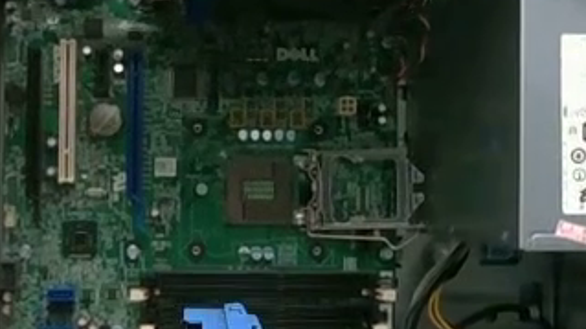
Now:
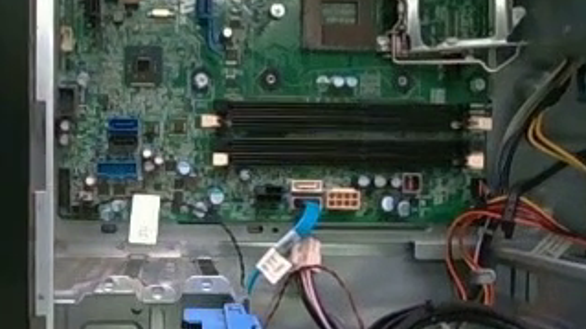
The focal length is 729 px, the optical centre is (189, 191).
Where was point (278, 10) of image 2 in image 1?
[202, 188]
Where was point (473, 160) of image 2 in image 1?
out of view
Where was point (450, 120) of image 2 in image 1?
[361, 287]
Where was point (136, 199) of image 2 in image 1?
out of view
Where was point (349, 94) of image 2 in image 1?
[268, 263]
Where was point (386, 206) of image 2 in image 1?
out of view
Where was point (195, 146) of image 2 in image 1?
[127, 311]
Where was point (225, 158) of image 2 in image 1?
out of view
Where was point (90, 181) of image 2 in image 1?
out of view
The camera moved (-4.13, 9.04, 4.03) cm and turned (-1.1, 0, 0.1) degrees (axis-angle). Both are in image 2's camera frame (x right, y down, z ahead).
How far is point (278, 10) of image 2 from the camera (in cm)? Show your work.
Same point in image 1: (202, 188)
Lens distortion: small
Without the rotation = (202, 188) rotated by (1.1, 0, -0.1) degrees = (202, 174)
Parallax in y = 174 - 10 = 164 px
Pixels from centre = 174 - 191 = -17 px
Depth = (focal length * move down - pixels from centre * move ahead) / parallax = (729 * 9.04 - (-17) * 4.03) / 164 = (6590.16 - (-68.51)) / 164 = 6658.67 / 164 = 40.6 cm
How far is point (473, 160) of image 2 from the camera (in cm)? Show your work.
Same point in image 1: out of view, so can't triangulate
Estimated depth ≈ 39.4 cm
